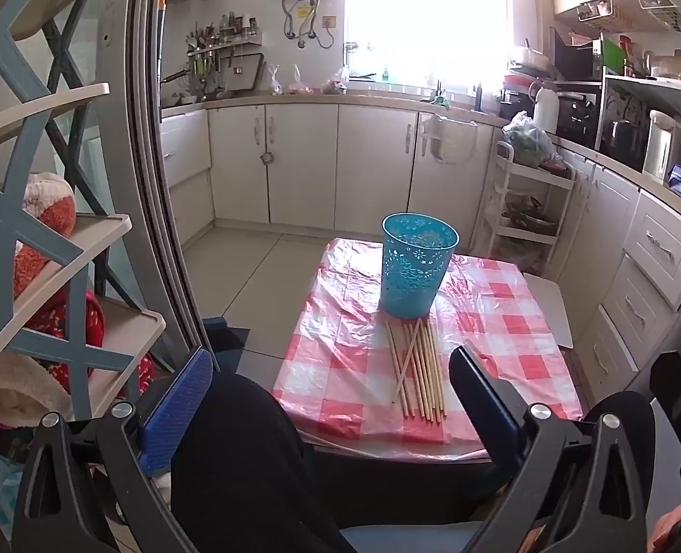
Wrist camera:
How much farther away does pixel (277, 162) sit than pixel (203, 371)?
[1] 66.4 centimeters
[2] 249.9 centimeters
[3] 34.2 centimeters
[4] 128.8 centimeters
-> [4] 128.8 centimeters
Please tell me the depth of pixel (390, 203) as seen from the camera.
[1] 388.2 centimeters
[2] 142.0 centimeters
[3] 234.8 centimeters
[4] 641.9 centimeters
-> [2] 142.0 centimeters
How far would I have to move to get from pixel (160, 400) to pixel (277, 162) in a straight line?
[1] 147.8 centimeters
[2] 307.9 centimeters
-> [1] 147.8 centimeters
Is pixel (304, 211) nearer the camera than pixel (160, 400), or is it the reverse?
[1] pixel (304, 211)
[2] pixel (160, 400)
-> [2] pixel (160, 400)
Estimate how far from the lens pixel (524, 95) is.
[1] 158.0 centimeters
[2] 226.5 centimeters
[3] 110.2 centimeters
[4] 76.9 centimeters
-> [3] 110.2 centimeters
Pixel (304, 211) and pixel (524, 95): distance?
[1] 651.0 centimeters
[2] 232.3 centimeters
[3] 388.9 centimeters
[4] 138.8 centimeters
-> [4] 138.8 centimeters
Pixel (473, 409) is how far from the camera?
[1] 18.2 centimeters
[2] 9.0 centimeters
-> [2] 9.0 centimeters
